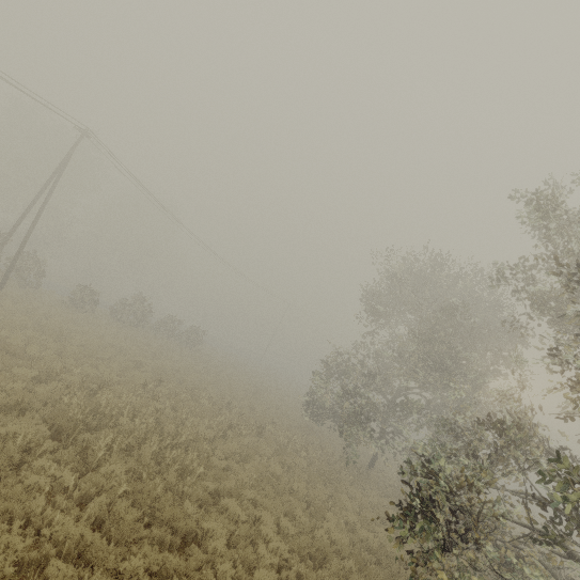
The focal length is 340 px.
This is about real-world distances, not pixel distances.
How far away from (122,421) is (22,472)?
379 centimetres

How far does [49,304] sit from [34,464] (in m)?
20.0

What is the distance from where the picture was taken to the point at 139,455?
378 inches

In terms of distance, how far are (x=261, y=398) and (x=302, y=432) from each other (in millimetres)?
6594

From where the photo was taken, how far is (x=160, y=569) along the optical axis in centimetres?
612

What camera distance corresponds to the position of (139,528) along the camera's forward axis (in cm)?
705

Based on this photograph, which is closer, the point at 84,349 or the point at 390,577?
the point at 390,577

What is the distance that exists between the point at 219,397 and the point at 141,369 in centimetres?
531

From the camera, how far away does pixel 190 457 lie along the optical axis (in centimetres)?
1025

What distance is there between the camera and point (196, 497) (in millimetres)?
8796

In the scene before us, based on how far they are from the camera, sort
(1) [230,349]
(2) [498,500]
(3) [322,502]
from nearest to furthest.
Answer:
1. (2) [498,500]
2. (3) [322,502]
3. (1) [230,349]

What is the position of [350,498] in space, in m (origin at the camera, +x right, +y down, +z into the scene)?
(2.79, 9.60, 15.11)

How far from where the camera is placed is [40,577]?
16.5ft

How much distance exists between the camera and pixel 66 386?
1128 centimetres

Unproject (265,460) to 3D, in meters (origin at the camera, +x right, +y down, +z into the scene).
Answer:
(-1.02, 7.18, 13.88)

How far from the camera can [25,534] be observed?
5.83 m

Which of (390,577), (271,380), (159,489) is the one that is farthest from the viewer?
(271,380)

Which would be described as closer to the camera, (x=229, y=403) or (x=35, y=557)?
(x=35, y=557)

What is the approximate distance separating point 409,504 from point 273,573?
3337 mm

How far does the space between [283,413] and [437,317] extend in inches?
515

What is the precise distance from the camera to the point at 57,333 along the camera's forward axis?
1705 cm

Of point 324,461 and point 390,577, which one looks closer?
point 390,577
